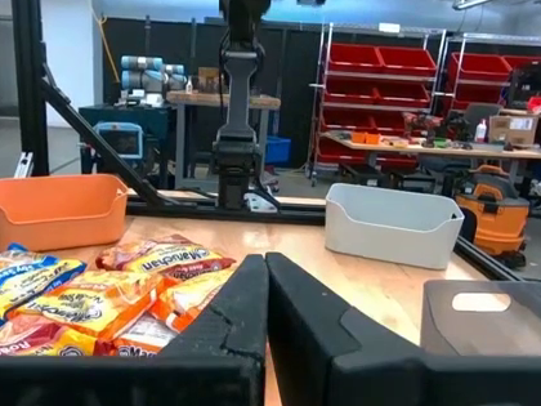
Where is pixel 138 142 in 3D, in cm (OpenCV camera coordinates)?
(-86.3, -39.4, 262.2)

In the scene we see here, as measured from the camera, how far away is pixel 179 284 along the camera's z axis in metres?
0.411

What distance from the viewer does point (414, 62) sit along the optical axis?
4511mm

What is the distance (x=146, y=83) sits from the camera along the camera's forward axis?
2.648 meters

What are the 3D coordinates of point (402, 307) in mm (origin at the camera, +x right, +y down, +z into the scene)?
(155, 124, 518)

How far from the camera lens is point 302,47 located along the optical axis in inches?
185.04

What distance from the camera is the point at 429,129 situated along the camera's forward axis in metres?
3.384

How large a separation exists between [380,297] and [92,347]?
35.4 centimetres

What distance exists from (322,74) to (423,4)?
5.436ft

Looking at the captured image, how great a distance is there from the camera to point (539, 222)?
3.946m

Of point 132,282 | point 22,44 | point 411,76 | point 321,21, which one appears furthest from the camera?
point 321,21

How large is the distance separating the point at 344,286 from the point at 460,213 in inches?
8.85

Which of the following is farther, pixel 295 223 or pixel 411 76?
pixel 411 76

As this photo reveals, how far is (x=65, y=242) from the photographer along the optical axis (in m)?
0.564

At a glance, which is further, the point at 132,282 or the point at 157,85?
the point at 157,85

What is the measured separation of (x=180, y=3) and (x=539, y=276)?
4.604 meters

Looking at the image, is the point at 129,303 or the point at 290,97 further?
the point at 290,97

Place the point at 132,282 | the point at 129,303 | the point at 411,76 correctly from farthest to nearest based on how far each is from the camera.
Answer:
the point at 411,76
the point at 132,282
the point at 129,303

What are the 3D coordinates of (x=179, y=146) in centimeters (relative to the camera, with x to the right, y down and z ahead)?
(-65.5, -40.5, 291.6)

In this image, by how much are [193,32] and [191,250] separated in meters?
4.771

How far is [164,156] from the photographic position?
9.290 feet

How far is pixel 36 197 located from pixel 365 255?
1.728 feet

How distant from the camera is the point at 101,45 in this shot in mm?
5071
